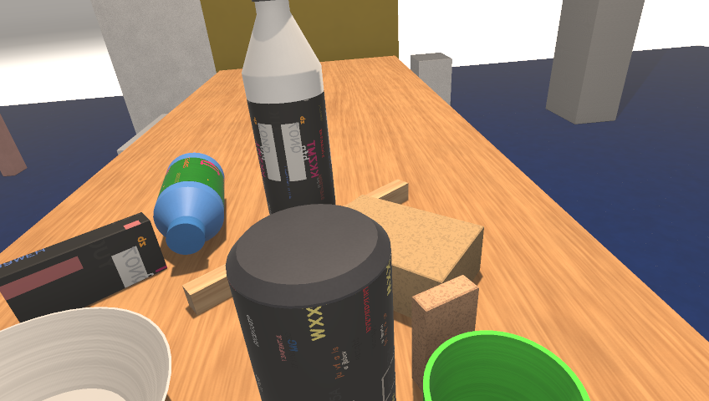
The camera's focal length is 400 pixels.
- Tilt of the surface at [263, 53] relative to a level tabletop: 64°
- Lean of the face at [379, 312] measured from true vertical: 0°
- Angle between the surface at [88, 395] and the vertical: 90°
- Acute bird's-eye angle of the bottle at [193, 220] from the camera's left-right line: 74°
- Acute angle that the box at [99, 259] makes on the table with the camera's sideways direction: 43°
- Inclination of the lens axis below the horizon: 28°
